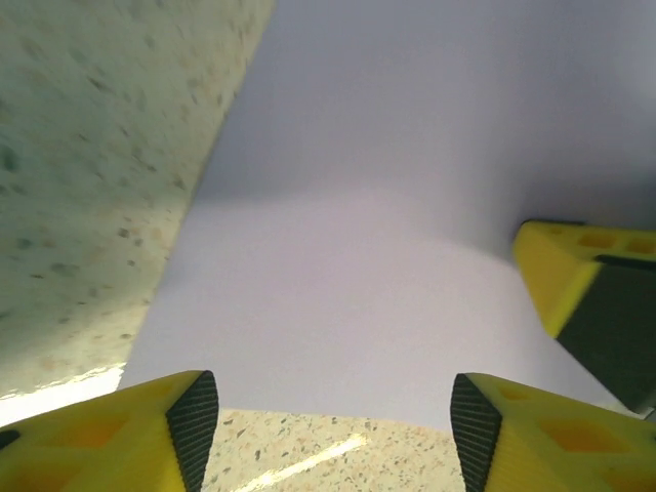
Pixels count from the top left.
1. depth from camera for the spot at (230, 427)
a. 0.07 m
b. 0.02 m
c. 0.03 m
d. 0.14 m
d
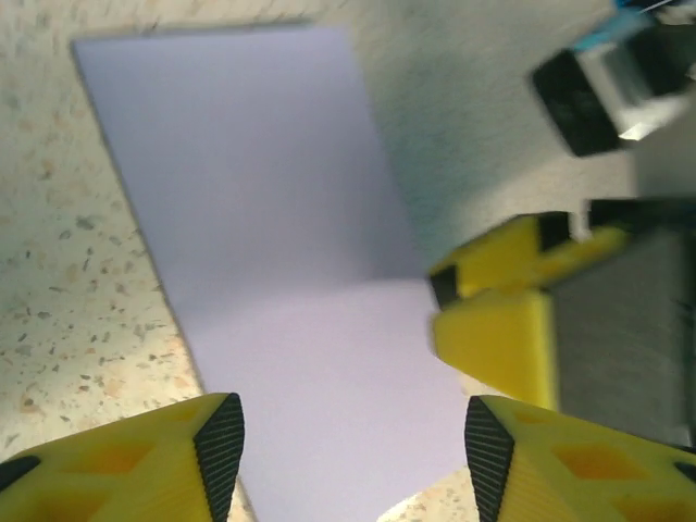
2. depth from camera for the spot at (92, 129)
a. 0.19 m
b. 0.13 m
b
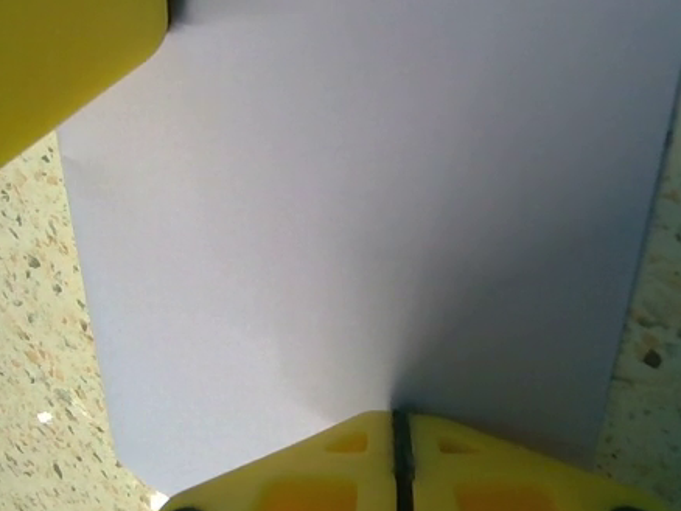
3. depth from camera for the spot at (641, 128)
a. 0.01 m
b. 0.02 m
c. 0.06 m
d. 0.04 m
c
